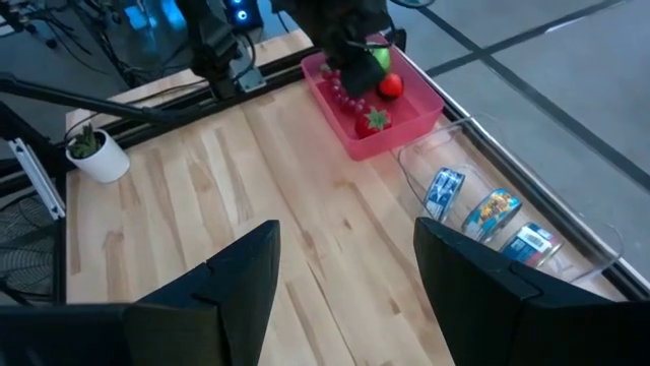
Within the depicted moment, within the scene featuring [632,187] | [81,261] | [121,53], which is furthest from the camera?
[121,53]

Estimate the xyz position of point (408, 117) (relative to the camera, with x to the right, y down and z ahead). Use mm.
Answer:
(166, -122, 644)

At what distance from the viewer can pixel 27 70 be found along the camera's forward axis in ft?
7.788

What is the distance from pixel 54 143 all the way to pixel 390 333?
0.679 metres

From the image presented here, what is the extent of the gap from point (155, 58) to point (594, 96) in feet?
8.872

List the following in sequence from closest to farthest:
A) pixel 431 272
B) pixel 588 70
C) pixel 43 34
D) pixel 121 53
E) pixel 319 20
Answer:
pixel 431 272 < pixel 319 20 < pixel 588 70 < pixel 121 53 < pixel 43 34

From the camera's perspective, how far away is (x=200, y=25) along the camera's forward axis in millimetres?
553

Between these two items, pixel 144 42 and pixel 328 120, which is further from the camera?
pixel 144 42

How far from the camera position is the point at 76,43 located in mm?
2473

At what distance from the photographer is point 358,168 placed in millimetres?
597

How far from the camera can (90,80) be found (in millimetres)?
2220

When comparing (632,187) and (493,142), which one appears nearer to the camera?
(493,142)

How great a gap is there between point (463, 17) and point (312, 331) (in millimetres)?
2431

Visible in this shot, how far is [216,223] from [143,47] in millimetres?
2384

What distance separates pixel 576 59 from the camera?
190.5cm

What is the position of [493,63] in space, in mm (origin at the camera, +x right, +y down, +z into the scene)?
(1010, -695, 1955)

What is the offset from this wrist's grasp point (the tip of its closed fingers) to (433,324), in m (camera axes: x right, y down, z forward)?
(0.136, 0.175, 0.332)

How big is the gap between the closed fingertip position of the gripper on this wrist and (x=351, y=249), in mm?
414

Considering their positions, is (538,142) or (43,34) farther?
(43,34)

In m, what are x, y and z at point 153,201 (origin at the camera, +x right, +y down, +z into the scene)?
(-0.308, 0.039, 0.599)

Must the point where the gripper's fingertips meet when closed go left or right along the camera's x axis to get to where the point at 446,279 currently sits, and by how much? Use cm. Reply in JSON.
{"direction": "right", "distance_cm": 2.2}

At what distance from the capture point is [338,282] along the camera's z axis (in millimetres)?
486

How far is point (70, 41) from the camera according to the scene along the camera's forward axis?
253.7 centimetres

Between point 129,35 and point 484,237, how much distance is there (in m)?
2.923

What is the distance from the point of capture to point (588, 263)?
1.519 feet

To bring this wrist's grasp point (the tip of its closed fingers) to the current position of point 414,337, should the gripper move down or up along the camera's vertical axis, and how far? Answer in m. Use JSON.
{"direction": "down", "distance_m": 0.188}

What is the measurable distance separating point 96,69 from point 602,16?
3.377 meters
